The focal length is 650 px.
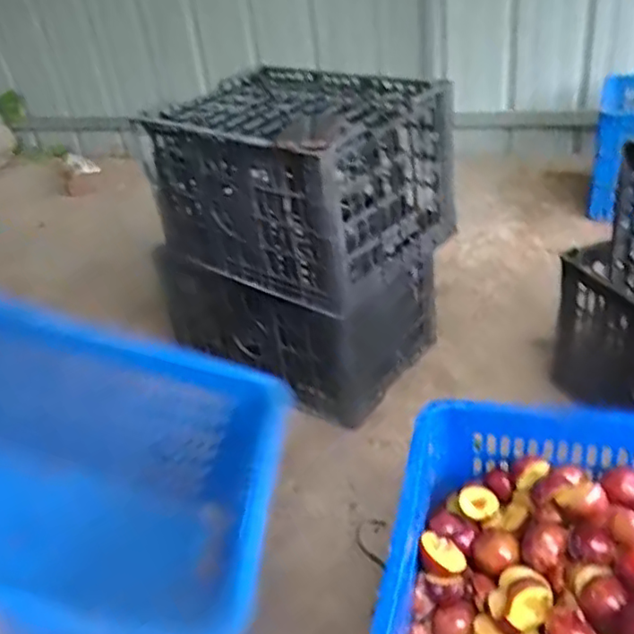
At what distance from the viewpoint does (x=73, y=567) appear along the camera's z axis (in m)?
1.094

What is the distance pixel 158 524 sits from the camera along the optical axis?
3.466 ft

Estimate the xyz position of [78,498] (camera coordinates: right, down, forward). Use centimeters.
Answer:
(-39.6, 30.1, 107.0)

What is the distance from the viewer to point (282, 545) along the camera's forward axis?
3.635ft

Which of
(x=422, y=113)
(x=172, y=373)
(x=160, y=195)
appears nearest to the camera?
(x=172, y=373)

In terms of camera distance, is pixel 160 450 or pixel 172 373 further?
pixel 160 450

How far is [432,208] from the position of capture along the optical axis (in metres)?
1.212

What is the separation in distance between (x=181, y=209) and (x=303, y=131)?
32.1 centimetres

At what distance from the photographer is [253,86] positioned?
128.9 centimetres

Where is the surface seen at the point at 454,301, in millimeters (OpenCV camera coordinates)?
(323, -37, 1519)

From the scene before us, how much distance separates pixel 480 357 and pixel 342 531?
517 millimetres

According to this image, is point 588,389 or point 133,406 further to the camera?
point 588,389

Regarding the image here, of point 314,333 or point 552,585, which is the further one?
point 314,333

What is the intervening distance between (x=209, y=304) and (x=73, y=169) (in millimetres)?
1397

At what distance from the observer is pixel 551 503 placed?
734 millimetres

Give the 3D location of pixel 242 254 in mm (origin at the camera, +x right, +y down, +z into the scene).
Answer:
(-136, -113, 1172)

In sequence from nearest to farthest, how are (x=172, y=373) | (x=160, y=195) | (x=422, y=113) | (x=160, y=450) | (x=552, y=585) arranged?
(x=552, y=585)
(x=172, y=373)
(x=160, y=450)
(x=422, y=113)
(x=160, y=195)

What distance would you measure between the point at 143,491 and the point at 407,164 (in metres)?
0.712

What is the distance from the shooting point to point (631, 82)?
7.251 ft

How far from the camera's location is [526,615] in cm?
65.9

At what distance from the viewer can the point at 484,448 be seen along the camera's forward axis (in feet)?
2.721

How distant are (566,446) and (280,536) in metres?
0.548

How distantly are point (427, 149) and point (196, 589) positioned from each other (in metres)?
0.845
